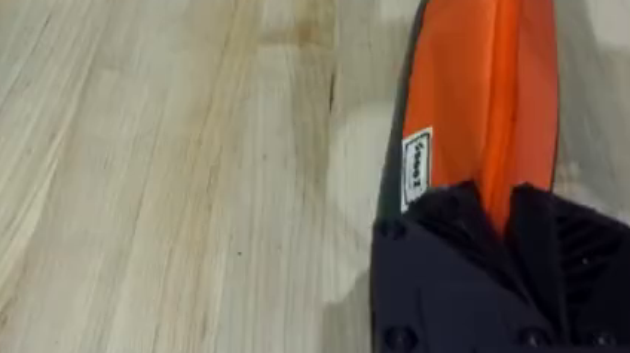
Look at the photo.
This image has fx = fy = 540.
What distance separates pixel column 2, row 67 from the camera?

I'd estimate 0.317 meters.

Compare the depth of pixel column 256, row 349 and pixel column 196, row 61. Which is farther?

My answer is pixel column 196, row 61.

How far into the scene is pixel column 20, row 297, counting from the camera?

The depth is 0.255 meters.

